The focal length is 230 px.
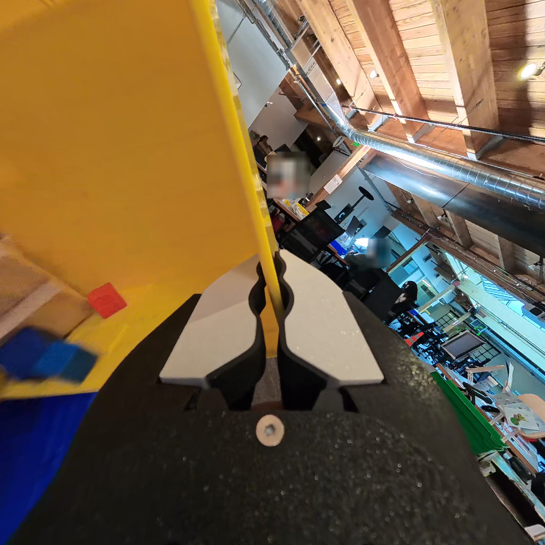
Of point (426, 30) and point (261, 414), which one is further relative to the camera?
point (426, 30)

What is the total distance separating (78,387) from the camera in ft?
0.487

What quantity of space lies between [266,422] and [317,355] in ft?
0.083

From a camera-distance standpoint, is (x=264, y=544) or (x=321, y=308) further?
(x=321, y=308)

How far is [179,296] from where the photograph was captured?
0.633 feet

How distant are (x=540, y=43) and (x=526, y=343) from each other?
5479mm

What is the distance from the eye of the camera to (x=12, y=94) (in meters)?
0.142

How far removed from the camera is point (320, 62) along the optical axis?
4671 mm

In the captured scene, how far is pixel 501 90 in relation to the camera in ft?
9.118

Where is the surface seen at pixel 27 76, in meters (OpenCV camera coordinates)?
(-0.148, -0.118, 0.138)

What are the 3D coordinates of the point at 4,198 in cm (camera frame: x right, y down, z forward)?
(-20.8, -5.8, 17.8)

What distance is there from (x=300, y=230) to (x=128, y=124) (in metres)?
2.562

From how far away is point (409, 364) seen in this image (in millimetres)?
68

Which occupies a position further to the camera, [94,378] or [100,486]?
[94,378]

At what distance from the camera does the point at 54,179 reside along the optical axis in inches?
6.64

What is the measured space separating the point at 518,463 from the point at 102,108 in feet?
6.001

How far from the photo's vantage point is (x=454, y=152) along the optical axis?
3.768m

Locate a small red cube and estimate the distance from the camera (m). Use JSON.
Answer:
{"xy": [106, 300], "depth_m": 0.192}
